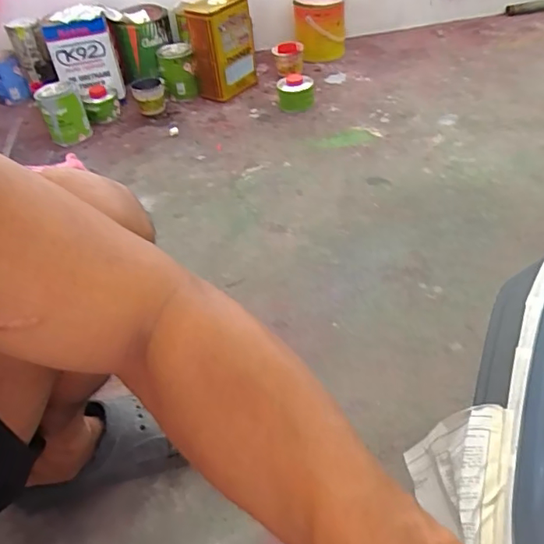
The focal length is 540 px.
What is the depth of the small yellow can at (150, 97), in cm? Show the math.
Endpoints: (148, 77), (148, 116)
Physical size ≈ 10.6 cm
Size in pixels = 116 − 77 = 39 px
Distance = focal length × physical size ÷ size in pixels = 540 × 10.6 ÷ 39 = 146.8 cm
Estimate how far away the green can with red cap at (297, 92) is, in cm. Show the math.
Endpoints: (295, 73), (295, 112)
Physical size ≈ 10.1 cm
Size in pixels = 112 − 73 = 39 px
Distance = focal length × physical size ÷ size in pixels = 540 × 10.1 ÷ 39 = 139.8 cm
